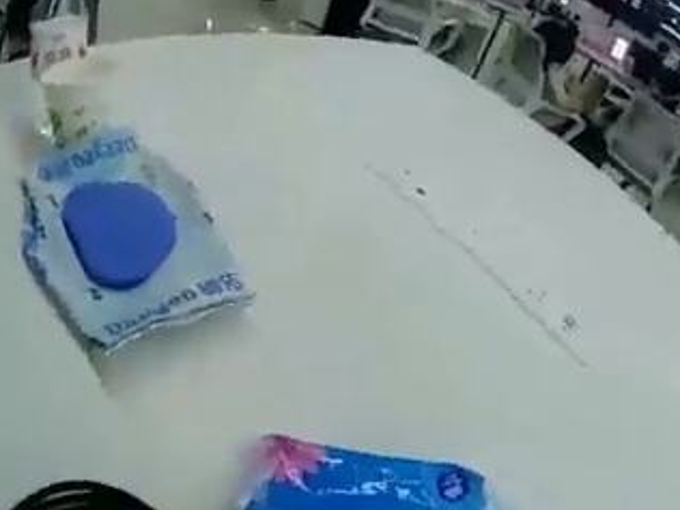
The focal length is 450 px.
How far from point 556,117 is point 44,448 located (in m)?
2.514

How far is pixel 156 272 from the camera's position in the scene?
27.5 cm

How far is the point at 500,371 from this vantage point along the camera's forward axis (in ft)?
1.015

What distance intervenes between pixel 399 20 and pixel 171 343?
9.893ft

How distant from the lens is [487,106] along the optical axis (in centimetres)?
84.6

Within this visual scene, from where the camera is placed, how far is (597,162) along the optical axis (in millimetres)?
2272

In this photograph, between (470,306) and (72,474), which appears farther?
(470,306)

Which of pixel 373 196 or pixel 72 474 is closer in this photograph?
pixel 72 474

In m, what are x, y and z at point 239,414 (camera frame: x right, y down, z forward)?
(-0.054, 0.084, 0.227)

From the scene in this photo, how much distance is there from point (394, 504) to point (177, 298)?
0.544 feet

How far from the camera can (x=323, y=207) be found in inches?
15.56

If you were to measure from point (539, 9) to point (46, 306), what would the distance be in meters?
3.492

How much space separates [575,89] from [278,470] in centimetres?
257.7

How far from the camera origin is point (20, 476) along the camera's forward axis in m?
0.160

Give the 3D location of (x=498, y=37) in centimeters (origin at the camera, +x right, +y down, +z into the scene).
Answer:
(121.4, -174.5, 313.0)

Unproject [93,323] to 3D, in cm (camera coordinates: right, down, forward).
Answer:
(-14.0, 3.5, 22.9)

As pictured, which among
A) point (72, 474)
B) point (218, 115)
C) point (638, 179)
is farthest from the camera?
point (638, 179)

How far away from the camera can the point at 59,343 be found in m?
0.222

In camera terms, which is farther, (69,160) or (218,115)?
(218,115)

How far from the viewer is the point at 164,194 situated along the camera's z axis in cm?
32.6

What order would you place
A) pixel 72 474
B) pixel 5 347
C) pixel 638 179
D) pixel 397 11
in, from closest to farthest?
pixel 72 474 < pixel 5 347 < pixel 638 179 < pixel 397 11

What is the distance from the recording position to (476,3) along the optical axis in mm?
3079

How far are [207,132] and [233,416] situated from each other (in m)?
0.313
